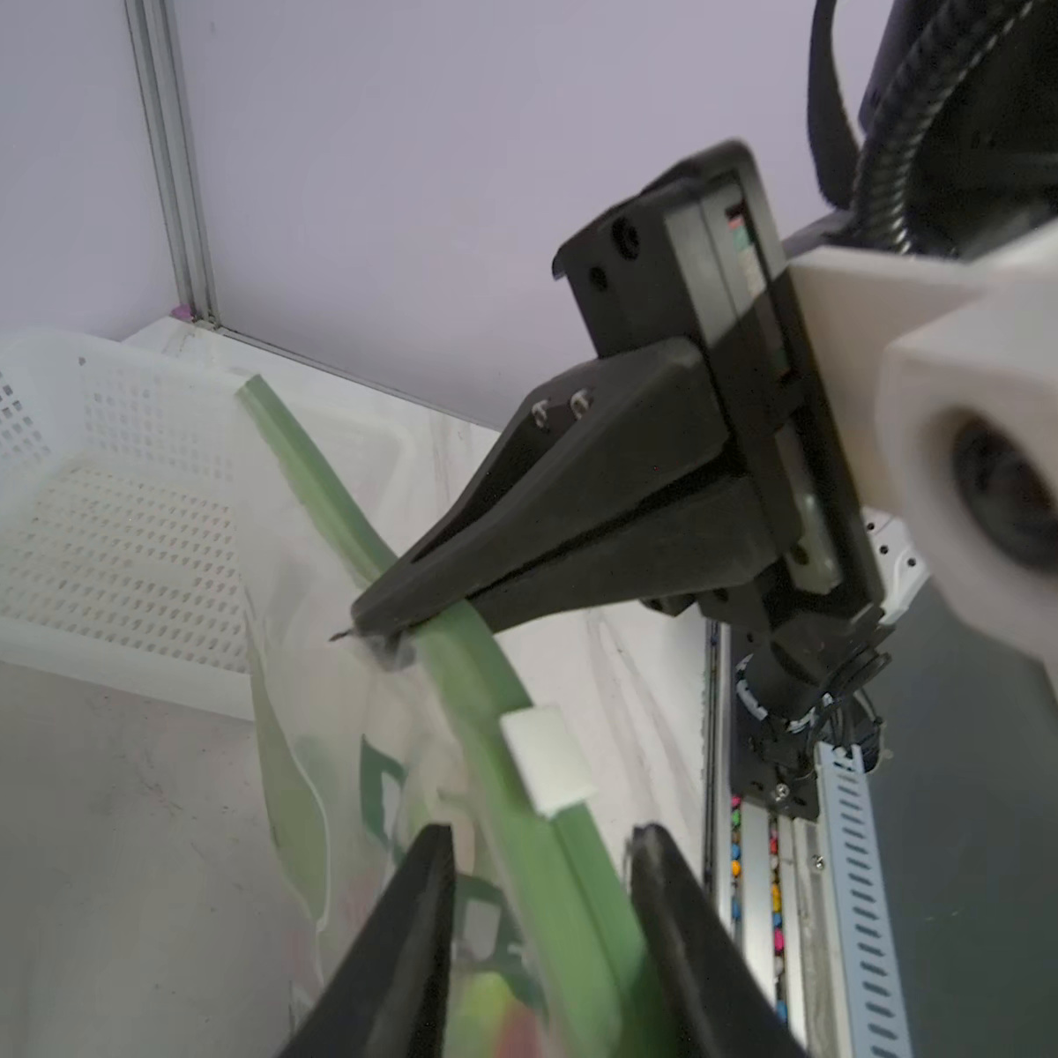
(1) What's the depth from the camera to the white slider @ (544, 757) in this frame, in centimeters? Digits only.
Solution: 8.4
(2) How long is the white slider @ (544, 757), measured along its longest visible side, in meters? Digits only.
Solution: 0.015
